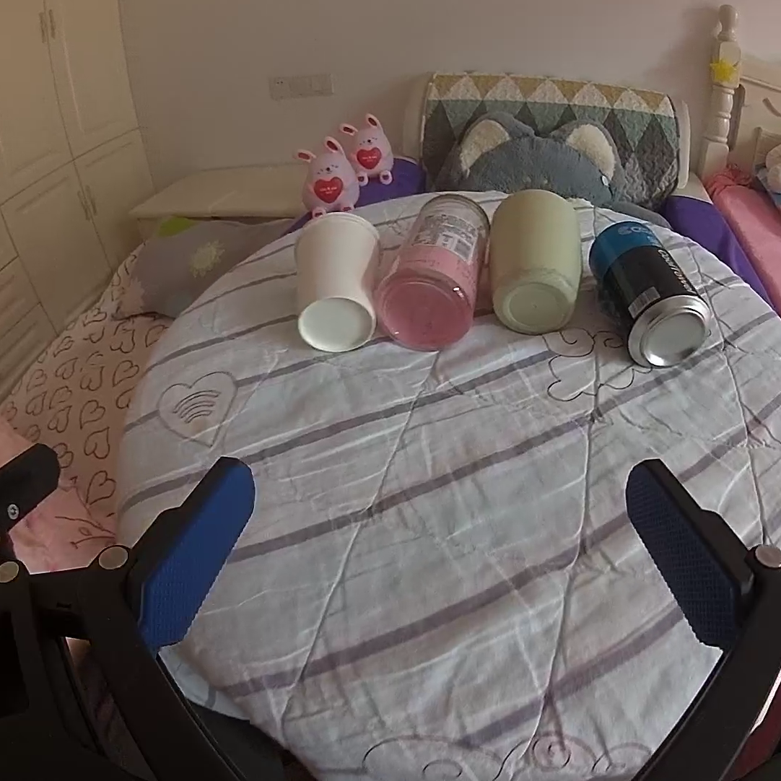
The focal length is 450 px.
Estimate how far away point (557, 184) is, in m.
0.914
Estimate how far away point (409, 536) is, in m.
0.205
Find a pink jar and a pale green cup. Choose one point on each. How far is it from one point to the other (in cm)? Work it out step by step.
Pink jar: pixel (435, 283), depth ≈ 28.9 cm
Pale green cup: pixel (534, 268), depth ≈ 29.7 cm
Gap across the image ≈ 6.8 cm
Depth gap = 29.7 − 28.9 = 0.8 cm
Total distance = √(gap across the image² + depth gap²) = √(6.8² + 0.8²) = 6.8 cm
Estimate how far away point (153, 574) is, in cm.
6.1
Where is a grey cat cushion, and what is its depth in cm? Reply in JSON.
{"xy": [533, 160], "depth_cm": 91.9}
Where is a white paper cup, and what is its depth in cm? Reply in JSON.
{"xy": [337, 286], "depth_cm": 29.3}
